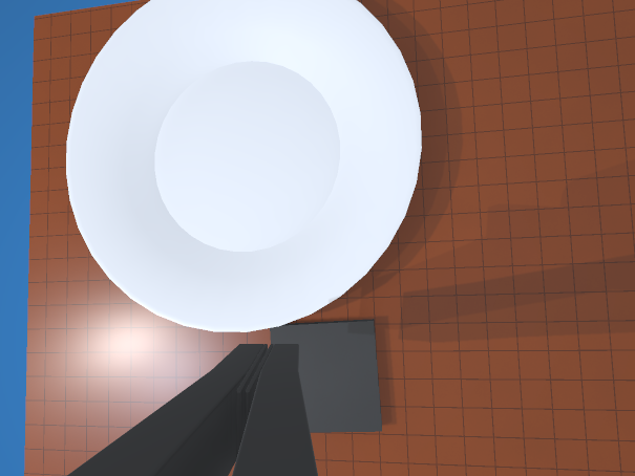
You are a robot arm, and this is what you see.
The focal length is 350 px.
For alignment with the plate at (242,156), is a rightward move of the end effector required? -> no
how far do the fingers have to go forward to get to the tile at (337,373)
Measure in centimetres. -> 4.6 cm
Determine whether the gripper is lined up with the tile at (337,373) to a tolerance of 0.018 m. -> no
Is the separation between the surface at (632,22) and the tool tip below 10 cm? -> no
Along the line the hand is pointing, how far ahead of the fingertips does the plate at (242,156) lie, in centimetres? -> 6.9 cm
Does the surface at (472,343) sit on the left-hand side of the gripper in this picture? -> no
